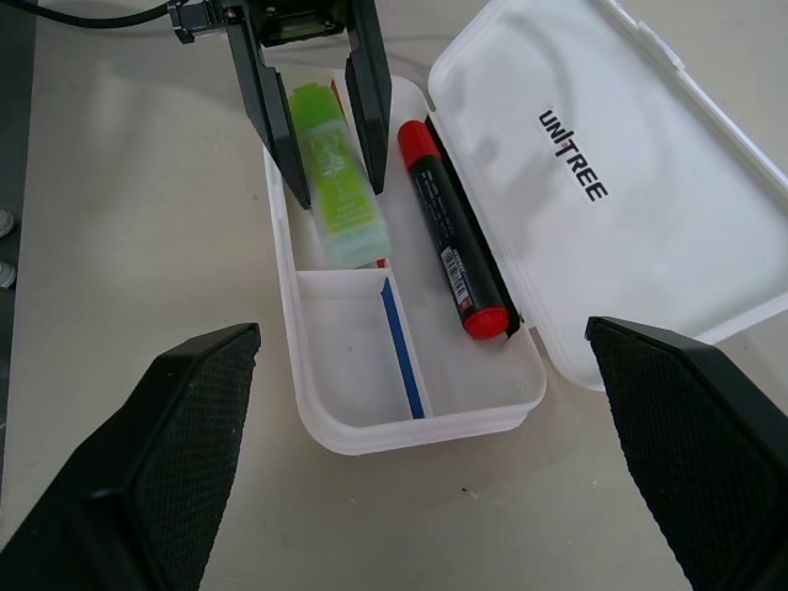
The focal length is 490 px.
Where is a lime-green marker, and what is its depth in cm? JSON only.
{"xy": [351, 224], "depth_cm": 19.1}
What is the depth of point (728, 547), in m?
0.06
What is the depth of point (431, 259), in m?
0.23
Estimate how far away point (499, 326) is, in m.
0.19
